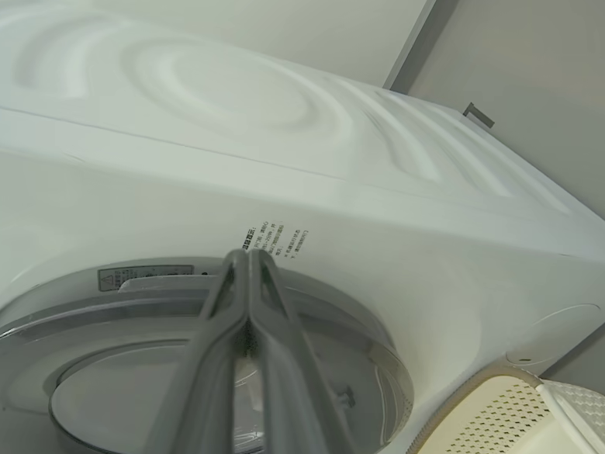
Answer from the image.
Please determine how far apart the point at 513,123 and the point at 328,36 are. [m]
About 0.326 metres
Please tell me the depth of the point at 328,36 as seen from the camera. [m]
About 0.672 metres
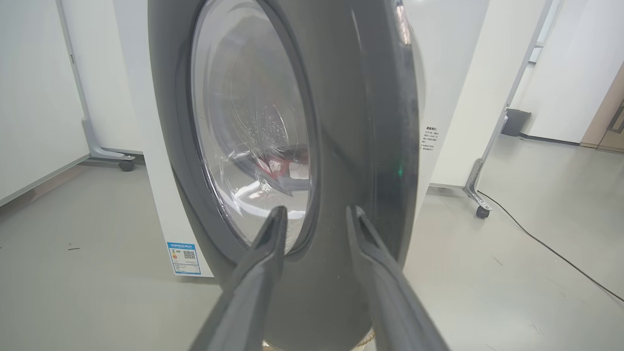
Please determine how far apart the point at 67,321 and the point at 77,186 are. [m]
About 0.450 metres
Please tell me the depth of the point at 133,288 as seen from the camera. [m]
About 0.495 metres
